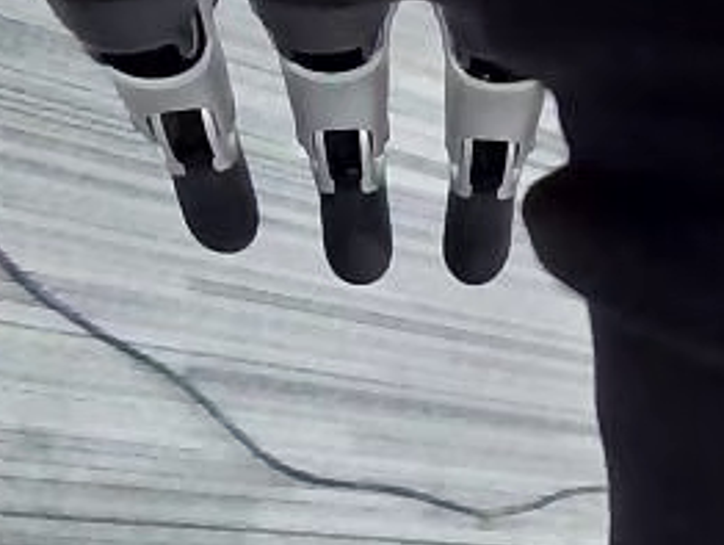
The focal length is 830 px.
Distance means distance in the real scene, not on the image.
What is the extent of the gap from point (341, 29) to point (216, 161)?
2.30 inches

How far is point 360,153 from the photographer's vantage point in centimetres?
17.3

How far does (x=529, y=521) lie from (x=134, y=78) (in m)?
0.597

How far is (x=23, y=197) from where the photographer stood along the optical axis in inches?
25.47

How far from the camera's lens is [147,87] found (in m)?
0.146

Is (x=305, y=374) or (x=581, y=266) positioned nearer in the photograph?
(x=581, y=266)

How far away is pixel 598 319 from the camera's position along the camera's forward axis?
0.058 m

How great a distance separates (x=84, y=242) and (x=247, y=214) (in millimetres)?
484

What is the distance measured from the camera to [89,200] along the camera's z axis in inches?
25.95

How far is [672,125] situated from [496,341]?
0.676 metres

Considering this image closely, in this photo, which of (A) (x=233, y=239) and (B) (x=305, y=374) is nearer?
(A) (x=233, y=239)

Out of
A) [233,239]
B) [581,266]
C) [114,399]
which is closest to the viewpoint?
[581,266]

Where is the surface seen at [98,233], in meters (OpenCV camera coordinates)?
(-0.184, -0.024, 0.652)

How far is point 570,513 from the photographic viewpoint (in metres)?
0.678

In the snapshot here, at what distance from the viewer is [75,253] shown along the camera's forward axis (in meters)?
0.642

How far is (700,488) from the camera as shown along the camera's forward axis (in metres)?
0.056

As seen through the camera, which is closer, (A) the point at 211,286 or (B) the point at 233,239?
(B) the point at 233,239

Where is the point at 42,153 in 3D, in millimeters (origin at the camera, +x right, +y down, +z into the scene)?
(-221, -80, 663)

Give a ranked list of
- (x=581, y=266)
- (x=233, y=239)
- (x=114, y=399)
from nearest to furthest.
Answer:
(x=581, y=266), (x=233, y=239), (x=114, y=399)

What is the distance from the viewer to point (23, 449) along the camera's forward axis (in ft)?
1.910

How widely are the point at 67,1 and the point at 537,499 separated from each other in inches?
25.17

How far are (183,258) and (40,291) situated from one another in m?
0.098

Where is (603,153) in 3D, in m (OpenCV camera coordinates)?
(0.017, -0.009, 0.060)
